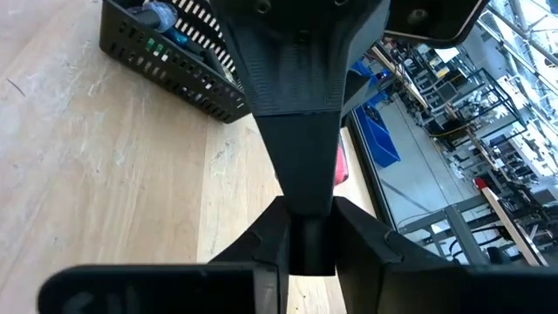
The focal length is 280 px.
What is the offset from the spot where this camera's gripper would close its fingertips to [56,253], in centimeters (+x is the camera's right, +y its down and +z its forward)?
(-12.6, 3.0, 3.4)

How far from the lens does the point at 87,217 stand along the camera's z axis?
161 mm

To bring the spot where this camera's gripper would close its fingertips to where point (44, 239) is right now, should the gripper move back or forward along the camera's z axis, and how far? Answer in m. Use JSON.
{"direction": "forward", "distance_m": 0.034}

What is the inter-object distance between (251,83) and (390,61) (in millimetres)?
2728

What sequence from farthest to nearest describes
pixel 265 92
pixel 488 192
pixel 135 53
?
1. pixel 488 192
2. pixel 135 53
3. pixel 265 92

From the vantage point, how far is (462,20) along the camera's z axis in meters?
0.133

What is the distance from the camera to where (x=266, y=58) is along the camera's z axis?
7.4 cm

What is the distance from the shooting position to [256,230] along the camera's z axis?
0.245 feet

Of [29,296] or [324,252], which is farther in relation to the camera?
[29,296]

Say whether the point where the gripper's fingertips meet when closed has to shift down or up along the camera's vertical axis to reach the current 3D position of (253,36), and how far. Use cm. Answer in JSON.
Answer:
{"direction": "up", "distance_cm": 5.1}

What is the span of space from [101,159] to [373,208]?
15.01 inches

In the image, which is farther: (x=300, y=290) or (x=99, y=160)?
(x=300, y=290)

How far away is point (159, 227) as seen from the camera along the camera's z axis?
0.189 meters

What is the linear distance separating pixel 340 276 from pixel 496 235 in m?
3.485

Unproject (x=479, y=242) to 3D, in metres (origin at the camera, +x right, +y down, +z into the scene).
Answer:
(1.980, 0.834, 2.760)

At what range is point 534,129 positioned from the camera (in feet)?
15.537

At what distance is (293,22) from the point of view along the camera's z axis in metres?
0.073

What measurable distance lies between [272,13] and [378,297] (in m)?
0.073

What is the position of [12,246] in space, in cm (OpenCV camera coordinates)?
(-12.8, 4.2, 13.3)

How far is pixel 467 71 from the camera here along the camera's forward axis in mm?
5040

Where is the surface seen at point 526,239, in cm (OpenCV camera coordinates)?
(186.4, 61.1, 210.9)

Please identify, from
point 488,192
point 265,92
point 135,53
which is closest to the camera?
point 265,92

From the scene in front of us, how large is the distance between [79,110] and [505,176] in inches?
245.21

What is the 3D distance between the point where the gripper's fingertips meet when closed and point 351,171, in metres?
0.367

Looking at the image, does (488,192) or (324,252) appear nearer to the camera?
(324,252)

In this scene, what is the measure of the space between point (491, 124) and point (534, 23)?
1693 millimetres

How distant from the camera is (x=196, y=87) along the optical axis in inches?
9.81
